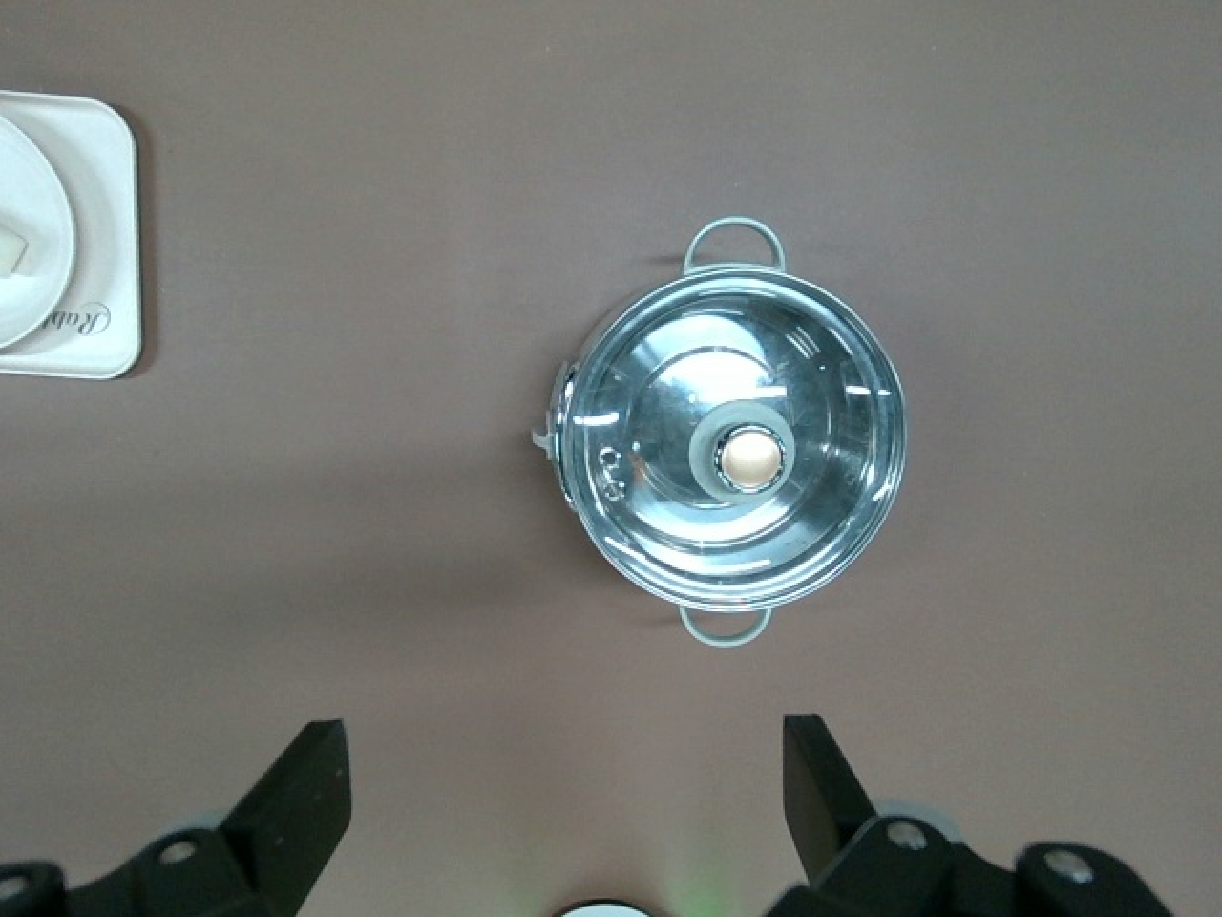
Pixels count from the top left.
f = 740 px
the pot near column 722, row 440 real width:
24.6 cm
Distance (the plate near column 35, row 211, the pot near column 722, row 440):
58.3 cm
